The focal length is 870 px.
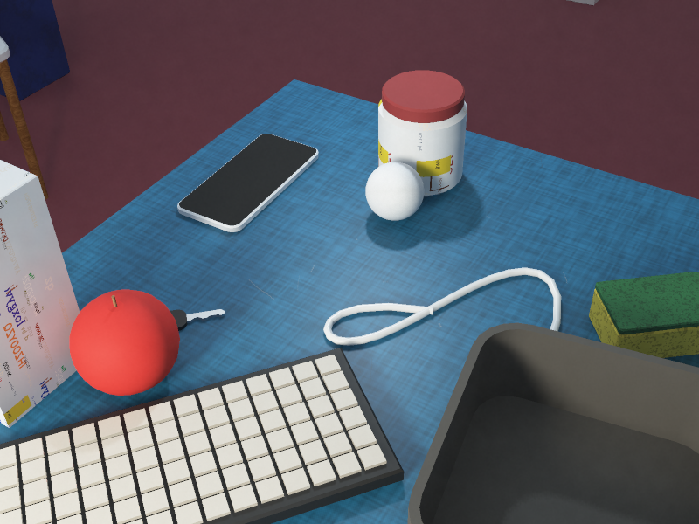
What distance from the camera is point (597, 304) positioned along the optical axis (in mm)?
720

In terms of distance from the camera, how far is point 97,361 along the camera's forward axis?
641 millimetres

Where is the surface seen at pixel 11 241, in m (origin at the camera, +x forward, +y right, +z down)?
(0.602, -0.234, -0.014)

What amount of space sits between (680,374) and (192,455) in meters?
0.348

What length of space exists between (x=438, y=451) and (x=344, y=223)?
348 millimetres

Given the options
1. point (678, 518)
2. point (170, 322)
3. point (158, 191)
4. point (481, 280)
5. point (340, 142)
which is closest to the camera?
point (678, 518)

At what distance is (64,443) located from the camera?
63.2cm

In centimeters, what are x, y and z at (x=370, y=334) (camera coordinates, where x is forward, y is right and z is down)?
(72.4, 1.8, 6.1)

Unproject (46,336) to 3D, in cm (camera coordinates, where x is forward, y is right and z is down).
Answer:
(66.5, -23.2, 5.7)

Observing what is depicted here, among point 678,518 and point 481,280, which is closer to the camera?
point 678,518

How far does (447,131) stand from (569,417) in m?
0.306

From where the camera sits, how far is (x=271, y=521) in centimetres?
59.4

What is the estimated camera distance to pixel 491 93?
2.870 metres

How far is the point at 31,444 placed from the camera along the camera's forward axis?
632mm

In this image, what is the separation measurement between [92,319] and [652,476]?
16.67 inches

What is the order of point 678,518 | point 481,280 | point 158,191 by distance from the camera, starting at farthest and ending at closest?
point 158,191 > point 481,280 > point 678,518

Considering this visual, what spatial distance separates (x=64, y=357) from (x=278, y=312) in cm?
18.1

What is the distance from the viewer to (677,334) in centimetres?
68.8

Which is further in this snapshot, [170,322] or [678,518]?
[170,322]

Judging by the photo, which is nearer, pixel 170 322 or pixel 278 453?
pixel 278 453

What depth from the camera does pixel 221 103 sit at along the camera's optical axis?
2858mm

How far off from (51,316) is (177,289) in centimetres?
14.1

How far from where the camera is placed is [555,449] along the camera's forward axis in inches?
25.05
